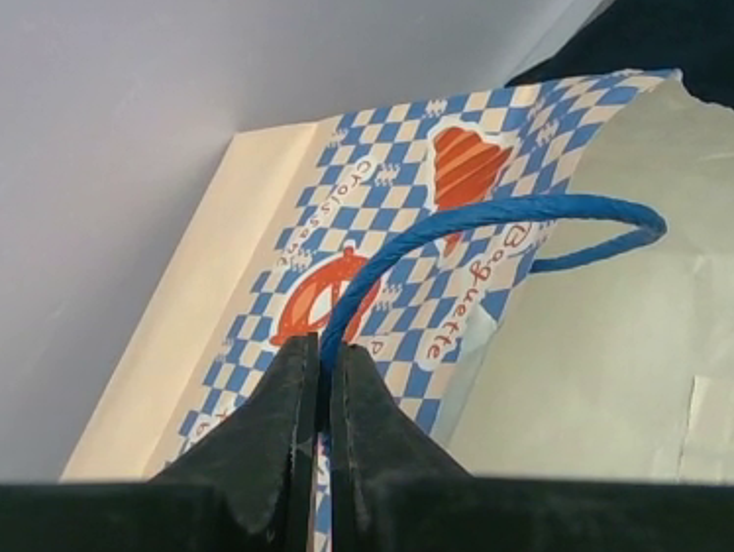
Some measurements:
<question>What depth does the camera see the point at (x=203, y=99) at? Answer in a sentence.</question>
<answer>The point at (x=203, y=99) appears at a camera distance of 42.8 centimeters.</answer>
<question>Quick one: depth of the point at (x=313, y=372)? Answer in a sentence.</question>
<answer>In camera coordinates, the point at (x=313, y=372) has a depth of 12.3 centimeters.</answer>
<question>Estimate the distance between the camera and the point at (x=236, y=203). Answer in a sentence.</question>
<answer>From the viewpoint of this photo, the point at (x=236, y=203) is 42.0 centimeters away.</answer>
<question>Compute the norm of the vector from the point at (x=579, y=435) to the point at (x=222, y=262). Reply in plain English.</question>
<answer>Straight-line distance, the point at (x=579, y=435) to the point at (x=222, y=262): 19.8 centimeters.</answer>
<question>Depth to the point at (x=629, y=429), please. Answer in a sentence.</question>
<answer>The camera sees the point at (x=629, y=429) at a depth of 37.0 centimeters.</answer>
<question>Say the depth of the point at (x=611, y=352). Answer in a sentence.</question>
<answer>The range from the camera to the point at (x=611, y=352) is 37.6 centimeters.</answer>
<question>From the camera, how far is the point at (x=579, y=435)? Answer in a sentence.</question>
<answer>The distance from the camera to the point at (x=579, y=435) comes out to 37.2 centimeters.</answer>
